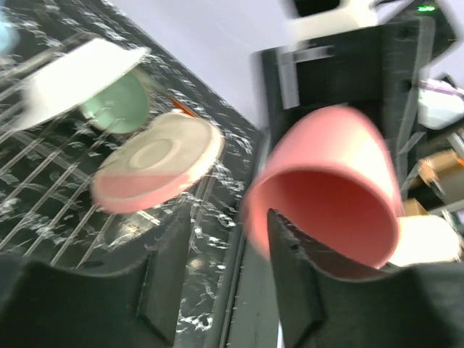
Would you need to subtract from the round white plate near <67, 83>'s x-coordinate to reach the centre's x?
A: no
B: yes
A: no
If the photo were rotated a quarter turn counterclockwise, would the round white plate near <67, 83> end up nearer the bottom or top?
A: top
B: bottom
B: bottom
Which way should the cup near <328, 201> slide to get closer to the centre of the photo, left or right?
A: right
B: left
B: left
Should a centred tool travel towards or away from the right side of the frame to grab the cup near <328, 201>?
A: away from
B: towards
B: towards
